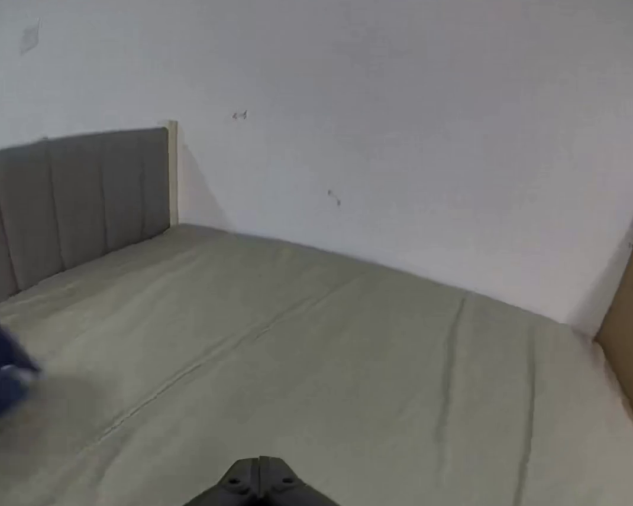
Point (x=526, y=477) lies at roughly 34.6 cm from the camera.
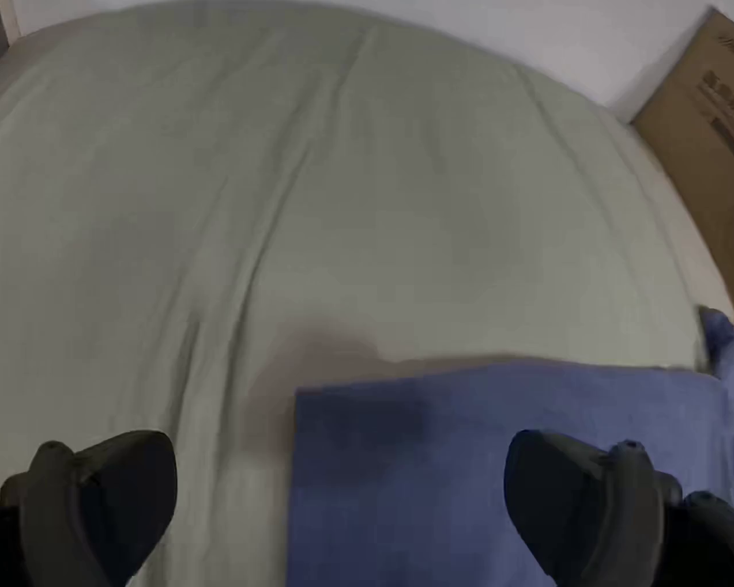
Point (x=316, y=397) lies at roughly 12.2 cm from the camera.
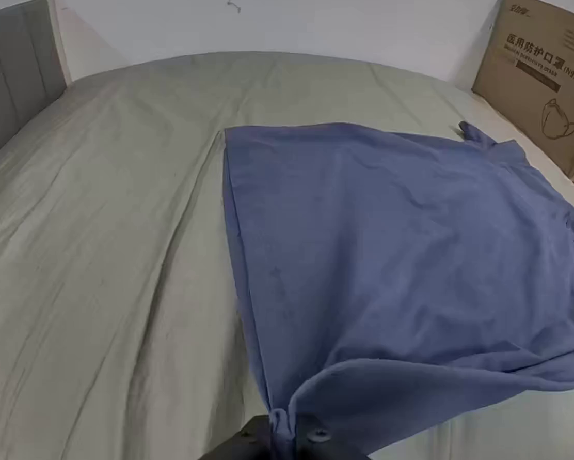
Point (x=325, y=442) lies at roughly 7.2 cm from the camera.
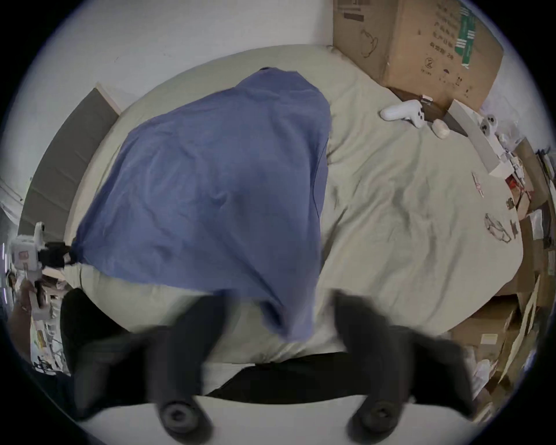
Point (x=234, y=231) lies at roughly 20.1 cm from the camera.
